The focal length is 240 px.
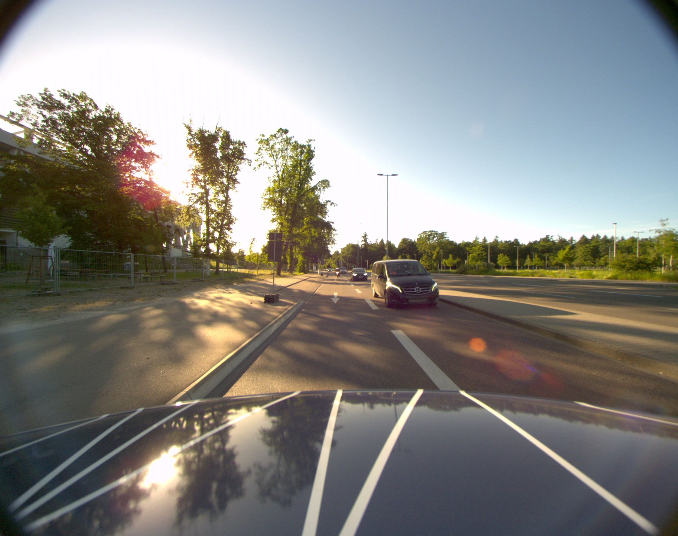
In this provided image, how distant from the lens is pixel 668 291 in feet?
42.7

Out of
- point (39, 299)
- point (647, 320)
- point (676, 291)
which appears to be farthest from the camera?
point (676, 291)

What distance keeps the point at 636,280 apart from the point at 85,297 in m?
37.9

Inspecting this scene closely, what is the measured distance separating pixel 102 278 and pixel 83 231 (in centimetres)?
565

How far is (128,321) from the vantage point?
678 centimetres

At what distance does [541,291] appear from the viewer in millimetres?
14176

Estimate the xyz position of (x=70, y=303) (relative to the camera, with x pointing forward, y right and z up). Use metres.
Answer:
(8.93, -10.12, -1.24)

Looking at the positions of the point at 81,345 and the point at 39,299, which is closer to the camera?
the point at 81,345

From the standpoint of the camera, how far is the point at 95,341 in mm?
4900

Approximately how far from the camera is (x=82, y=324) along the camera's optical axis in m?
6.30

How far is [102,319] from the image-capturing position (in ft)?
22.5

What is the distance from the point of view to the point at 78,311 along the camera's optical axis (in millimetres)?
7777

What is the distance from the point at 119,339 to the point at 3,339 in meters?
2.24

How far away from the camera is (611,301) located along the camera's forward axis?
993 cm

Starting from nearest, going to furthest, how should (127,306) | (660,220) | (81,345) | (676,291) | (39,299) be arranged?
(81,345) → (127,306) → (39,299) → (676,291) → (660,220)

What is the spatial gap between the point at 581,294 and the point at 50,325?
2062 cm

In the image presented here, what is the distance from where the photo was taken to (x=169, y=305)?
31.7 feet

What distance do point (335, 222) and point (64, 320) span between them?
43.5 metres

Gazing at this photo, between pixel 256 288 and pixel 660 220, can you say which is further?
pixel 660 220

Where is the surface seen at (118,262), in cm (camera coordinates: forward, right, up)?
(2724, -2537, 91)

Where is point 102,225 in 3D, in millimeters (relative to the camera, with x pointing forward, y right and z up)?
(24571, -24562, 4666)

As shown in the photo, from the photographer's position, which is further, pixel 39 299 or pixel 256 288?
pixel 256 288

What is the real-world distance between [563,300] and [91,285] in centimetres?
2727
